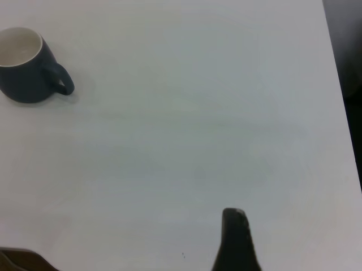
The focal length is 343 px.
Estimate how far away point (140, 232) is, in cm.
46.3
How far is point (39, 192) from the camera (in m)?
0.49
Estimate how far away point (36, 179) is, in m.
0.50
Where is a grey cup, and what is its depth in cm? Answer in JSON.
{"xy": [25, 66], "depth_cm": 48.8}
